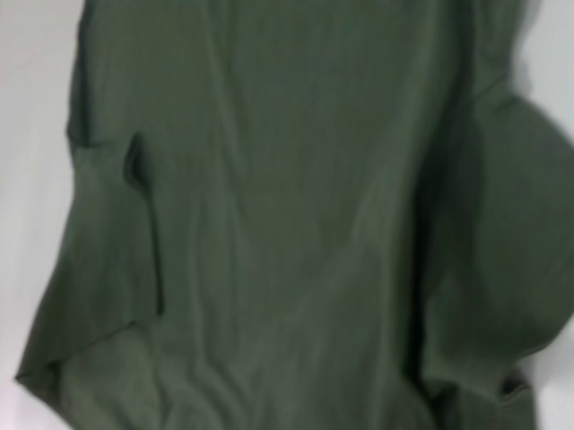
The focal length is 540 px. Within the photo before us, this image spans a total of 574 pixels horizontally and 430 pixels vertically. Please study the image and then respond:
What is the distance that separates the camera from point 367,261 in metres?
0.317

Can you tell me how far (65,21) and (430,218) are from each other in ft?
1.811

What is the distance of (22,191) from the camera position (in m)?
0.674

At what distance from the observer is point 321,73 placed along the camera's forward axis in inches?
14.22

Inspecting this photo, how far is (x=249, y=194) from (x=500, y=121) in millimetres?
183

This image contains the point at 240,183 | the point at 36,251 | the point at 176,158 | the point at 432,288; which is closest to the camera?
the point at 432,288

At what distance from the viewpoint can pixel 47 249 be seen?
610 mm

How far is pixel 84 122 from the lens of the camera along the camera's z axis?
577mm

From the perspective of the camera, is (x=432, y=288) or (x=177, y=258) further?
(x=177, y=258)

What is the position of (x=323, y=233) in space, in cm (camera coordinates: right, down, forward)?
(2.0, 1.1, 34.4)

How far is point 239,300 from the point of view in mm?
387

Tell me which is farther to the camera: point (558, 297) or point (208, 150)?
point (208, 150)

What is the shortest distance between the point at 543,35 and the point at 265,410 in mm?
272

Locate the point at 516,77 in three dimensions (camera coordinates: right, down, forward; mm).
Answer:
(112, -70, 274)

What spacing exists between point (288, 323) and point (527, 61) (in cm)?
20.6

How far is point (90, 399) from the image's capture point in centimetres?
49.8

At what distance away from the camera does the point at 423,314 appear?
0.946 feet

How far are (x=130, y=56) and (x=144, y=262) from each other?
0.209 metres

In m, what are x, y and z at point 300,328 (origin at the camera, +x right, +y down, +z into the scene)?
(0.005, 0.071, 0.345)

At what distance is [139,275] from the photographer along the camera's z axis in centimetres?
47.2

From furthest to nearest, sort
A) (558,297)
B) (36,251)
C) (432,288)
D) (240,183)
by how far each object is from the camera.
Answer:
(36,251), (240,183), (432,288), (558,297)

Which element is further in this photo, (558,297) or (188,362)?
(188,362)

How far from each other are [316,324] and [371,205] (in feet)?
0.270
